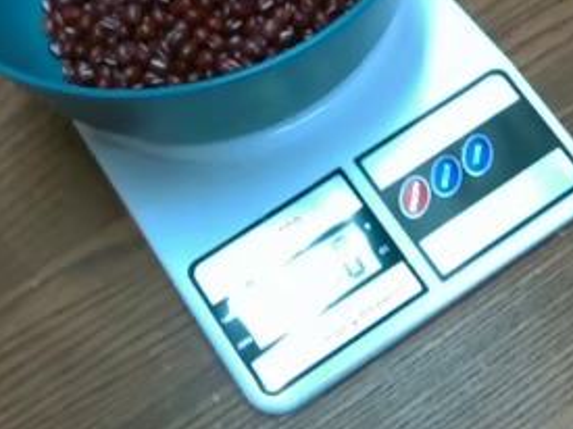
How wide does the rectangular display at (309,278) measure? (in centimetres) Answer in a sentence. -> From the image, the width of the rectangular display at (309,278) is estimated at 6.7 centimetres.
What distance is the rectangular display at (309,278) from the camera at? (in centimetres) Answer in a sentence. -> The rectangular display at (309,278) lies at roughly 24.3 centimetres from the camera.
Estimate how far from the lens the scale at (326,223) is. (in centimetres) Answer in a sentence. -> The camera sees the scale at (326,223) at a depth of 24.8 centimetres.
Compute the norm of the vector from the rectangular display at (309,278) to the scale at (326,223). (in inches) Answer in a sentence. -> The distance of the rectangular display at (309,278) from the scale at (326,223) is about 0.8 inches.
